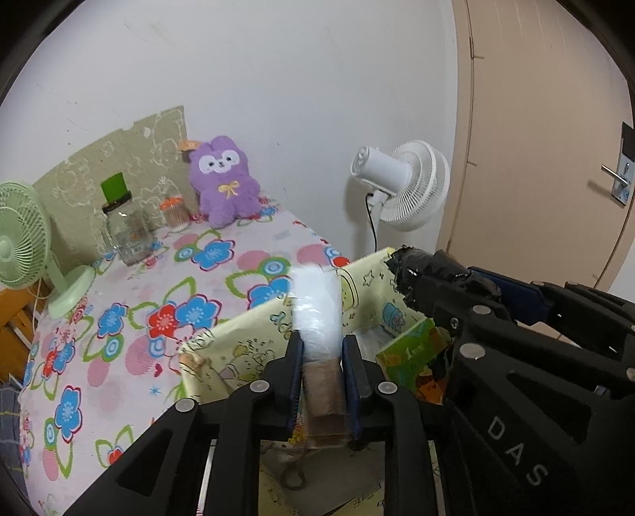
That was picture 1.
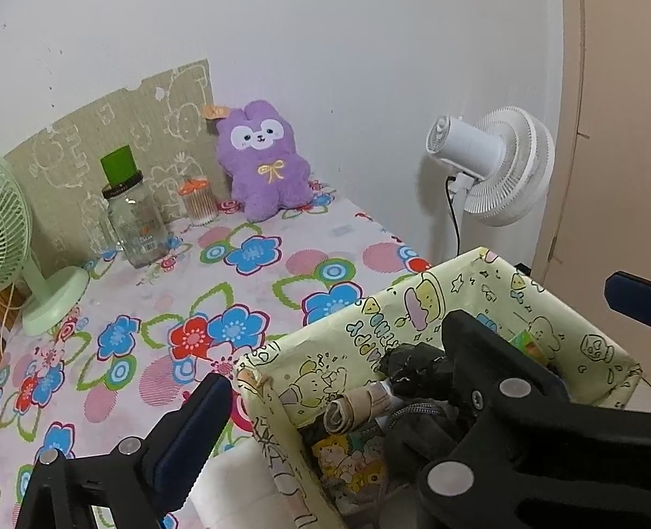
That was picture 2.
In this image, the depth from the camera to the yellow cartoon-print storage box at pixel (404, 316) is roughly 22 centimetres.
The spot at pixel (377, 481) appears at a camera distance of 17 centimetres.
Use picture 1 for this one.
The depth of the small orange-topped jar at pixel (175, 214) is 46 centimetres.
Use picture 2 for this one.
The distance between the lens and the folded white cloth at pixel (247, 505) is 16 centimetres.
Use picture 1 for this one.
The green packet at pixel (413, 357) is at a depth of 17 centimetres.
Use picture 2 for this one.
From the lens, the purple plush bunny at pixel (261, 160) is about 51 centimetres away.
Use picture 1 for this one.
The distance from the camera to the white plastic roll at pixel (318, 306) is 12 centimetres.
